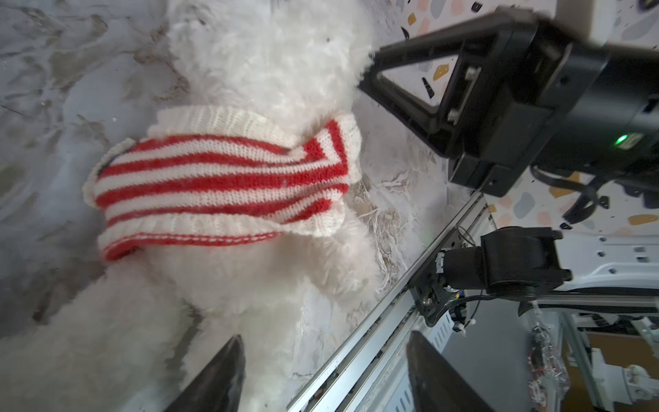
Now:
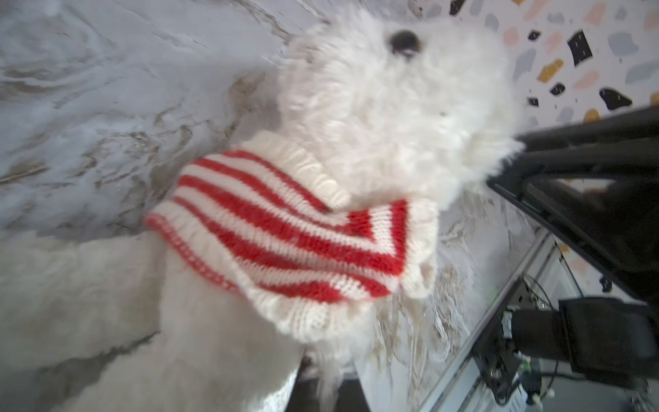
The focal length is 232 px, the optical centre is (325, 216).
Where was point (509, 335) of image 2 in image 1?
[441, 271]
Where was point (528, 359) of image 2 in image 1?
[456, 292]
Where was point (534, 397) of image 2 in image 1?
[460, 324]
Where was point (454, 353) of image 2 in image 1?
[392, 283]
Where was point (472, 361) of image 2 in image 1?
[408, 292]
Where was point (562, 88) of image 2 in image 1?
hidden
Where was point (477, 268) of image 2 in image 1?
[417, 215]
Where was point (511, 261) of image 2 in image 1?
[447, 213]
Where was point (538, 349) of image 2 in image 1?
[463, 281]
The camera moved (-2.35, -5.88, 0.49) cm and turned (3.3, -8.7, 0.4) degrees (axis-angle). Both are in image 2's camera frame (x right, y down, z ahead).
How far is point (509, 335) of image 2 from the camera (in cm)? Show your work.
In image 1: (441, 271)
Lens distortion: small, but non-square pixels can throw off triangulation
Depth ≈ 34.7 cm
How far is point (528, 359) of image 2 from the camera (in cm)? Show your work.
In image 1: (456, 292)
Lens distortion: small, but non-square pixels can throw off triangulation
Depth ≈ 35.9 cm
